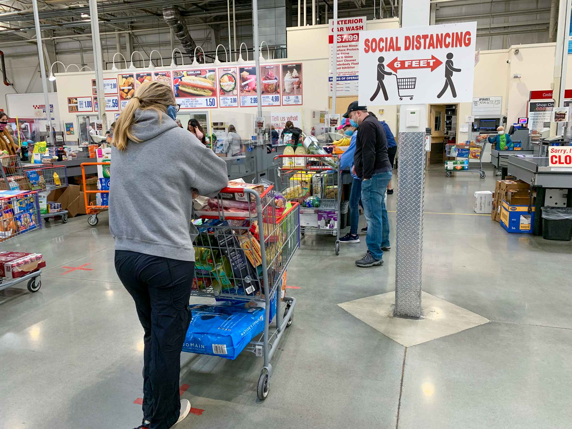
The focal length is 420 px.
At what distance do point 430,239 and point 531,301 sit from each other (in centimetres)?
208

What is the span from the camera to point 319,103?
42.5 ft

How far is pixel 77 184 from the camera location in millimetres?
8023

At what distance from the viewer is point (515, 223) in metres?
5.83

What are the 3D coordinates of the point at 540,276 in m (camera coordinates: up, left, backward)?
(-0.61, -2.50, -4.15)

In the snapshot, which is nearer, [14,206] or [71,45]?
[14,206]

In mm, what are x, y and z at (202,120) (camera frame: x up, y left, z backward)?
(2904, 2578, -13047)

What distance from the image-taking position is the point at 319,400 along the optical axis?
2281 millimetres

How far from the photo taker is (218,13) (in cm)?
1641

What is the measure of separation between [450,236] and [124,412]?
4.73 m

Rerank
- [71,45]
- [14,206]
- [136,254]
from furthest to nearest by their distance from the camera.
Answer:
1. [71,45]
2. [14,206]
3. [136,254]

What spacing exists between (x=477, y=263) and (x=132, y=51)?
19.3 metres

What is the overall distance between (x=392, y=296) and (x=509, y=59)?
533 inches

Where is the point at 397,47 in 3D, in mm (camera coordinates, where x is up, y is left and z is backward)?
(1169, -775, -2947)

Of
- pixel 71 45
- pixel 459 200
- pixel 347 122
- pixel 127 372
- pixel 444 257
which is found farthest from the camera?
pixel 71 45

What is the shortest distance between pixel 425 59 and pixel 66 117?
16102mm

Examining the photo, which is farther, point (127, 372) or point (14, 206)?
point (14, 206)

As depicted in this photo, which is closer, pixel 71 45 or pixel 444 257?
pixel 444 257

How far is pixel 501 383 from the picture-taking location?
2404 millimetres

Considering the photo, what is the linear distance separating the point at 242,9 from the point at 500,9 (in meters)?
10.1

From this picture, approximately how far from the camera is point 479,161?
1383 centimetres

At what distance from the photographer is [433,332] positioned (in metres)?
3.03

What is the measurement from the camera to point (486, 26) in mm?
16703
